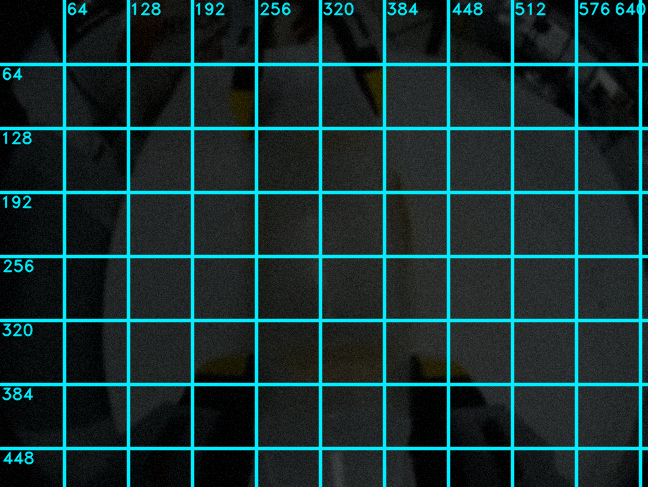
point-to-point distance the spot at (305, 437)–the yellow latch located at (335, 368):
2 inches
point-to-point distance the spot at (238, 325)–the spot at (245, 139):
7 inches
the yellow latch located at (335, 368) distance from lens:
5 inches
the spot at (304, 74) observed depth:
10 inches
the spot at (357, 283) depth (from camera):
6 inches
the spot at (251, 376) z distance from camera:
3 inches
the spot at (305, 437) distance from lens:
5 inches
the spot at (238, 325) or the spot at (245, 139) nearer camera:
The spot at (238, 325)
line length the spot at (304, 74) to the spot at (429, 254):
11 inches
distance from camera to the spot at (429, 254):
6 inches
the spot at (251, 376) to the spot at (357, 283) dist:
4 inches
